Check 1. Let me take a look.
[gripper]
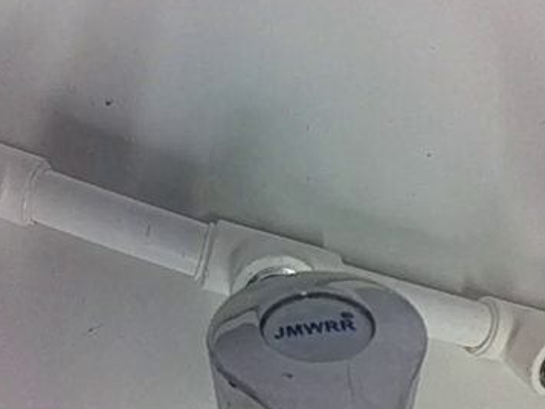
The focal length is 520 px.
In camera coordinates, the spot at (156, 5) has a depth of 281 mm.
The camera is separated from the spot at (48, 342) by 236 mm.
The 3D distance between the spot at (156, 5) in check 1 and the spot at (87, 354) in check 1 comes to 194 mm.
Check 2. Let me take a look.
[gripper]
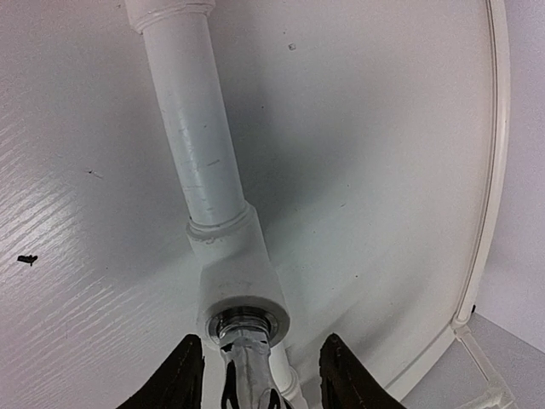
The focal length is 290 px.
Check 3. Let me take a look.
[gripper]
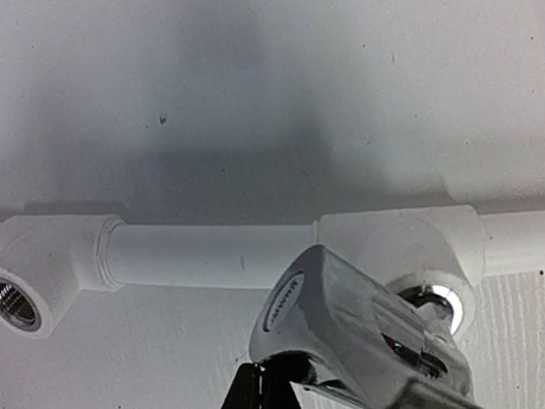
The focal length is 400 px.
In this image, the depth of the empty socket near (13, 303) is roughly 136 mm.
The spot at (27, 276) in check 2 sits 103 mm from the camera.
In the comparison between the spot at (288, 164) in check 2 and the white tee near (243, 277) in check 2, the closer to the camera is the white tee near (243, 277) in check 2.
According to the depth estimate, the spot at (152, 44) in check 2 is 89 mm from the camera.
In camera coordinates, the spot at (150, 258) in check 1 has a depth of 236 mm.
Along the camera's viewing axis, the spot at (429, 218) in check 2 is 272 mm out.
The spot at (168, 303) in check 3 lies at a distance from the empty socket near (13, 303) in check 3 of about 72 mm.
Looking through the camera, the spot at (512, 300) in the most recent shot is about 161 mm away.
